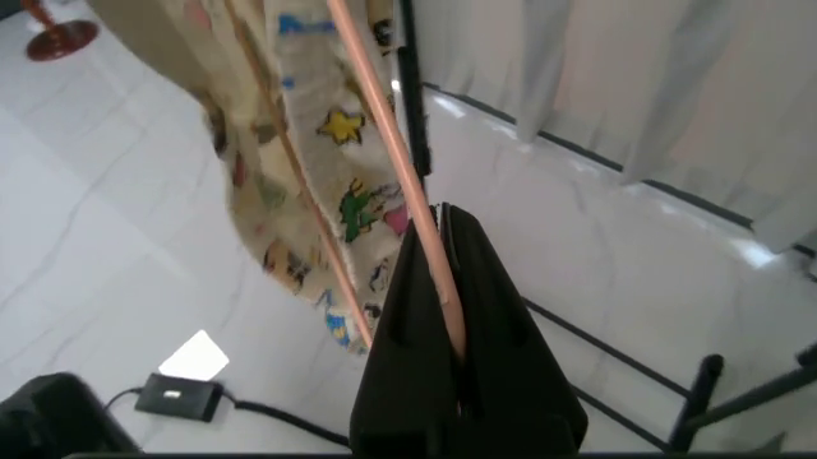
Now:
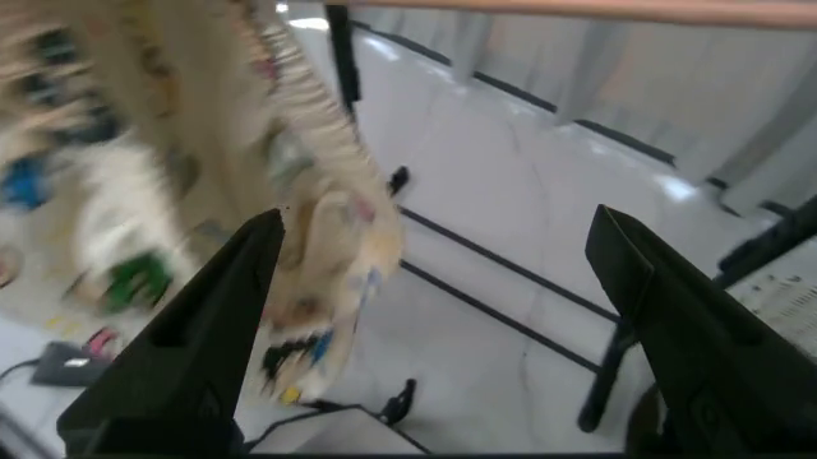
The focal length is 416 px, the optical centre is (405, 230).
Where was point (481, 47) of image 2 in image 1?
[547, 109]
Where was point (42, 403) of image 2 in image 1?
[144, 426]
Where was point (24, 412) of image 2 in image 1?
[129, 434]
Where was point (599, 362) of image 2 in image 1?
[667, 440]
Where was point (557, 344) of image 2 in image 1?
[620, 415]
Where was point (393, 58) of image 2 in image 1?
[460, 115]
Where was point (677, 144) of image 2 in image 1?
[755, 208]
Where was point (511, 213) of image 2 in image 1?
[574, 274]
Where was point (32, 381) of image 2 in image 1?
[136, 407]
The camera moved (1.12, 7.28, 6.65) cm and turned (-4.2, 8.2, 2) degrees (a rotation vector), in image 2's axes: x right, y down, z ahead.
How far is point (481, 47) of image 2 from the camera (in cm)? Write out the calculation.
In image 1: (547, 109)
Lens distortion: small
Corrected for the turn = (547, 109) rotated by (4.2, -8.2, -2) degrees = (481, 76)
Parallax in y = 76 - 47 = 29 px
Pixels from centre = 76 - 230 = -154 px
Depth = (focal length * move down - pixels from centre * move ahead) / parallax = (416 * 7.28 - (-154) * 6.65) / 29 = (3028.48 - (-1024.1)) / 29 = 4052.58 / 29 = 139.7 cm
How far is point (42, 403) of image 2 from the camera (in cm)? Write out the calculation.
In image 1: (144, 426)
Lens distortion: small
Corrected for the turn = (144, 426) rotated by (4.2, -8.2, -2) degrees = (71, 419)
Parallax in x = 71 - 42 = 29 px
Pixels from centre = 71 - 405 = -334 px
Depth = (focal length * move right - pixels from centre * move ahead) / parallax = (416 * 1.12 - (-334) * 6.65) / 29 = (465.92 - (-2221.1)) / 29 = 2687.02 / 29 = 92.7 cm
